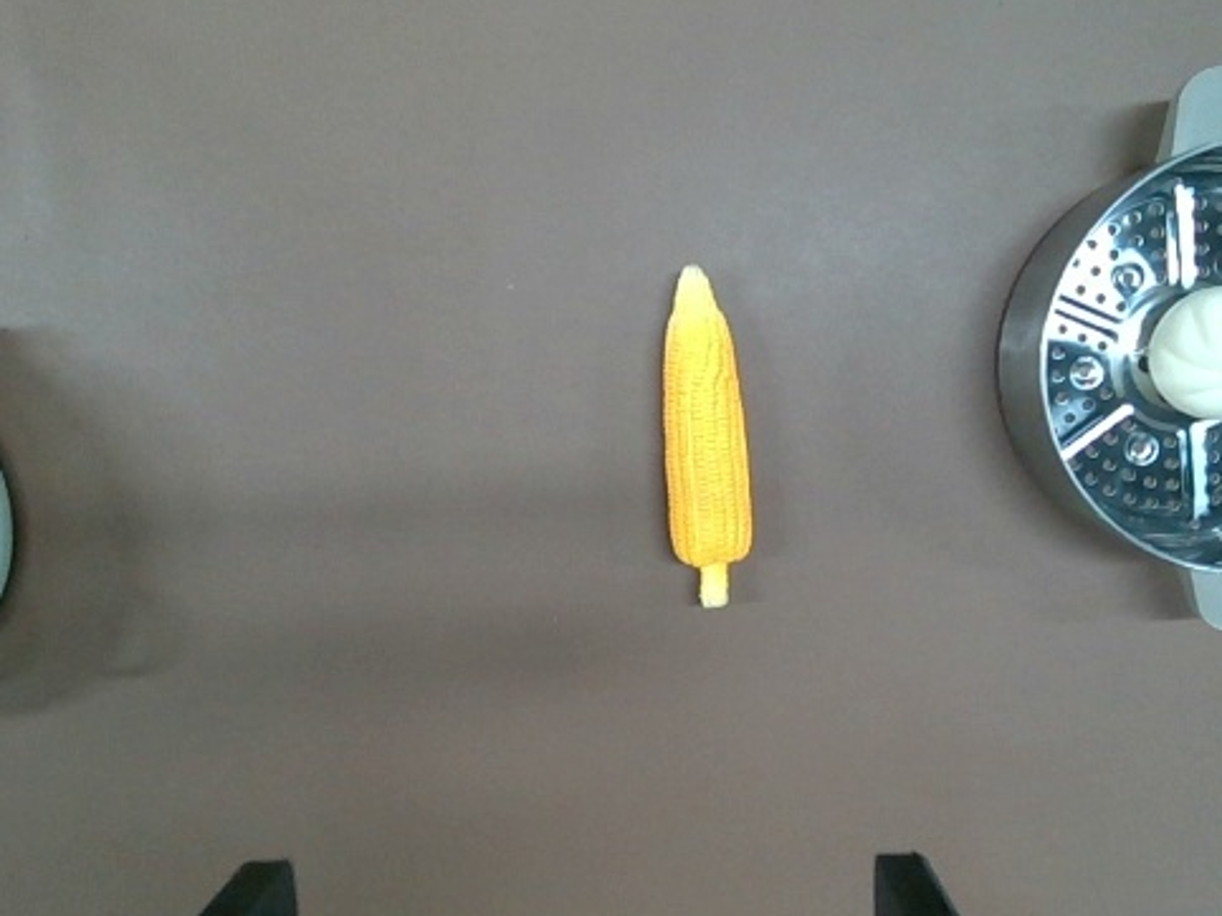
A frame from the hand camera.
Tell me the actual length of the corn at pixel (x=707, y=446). 20.8 centimeters.
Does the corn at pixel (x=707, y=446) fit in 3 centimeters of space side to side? No.
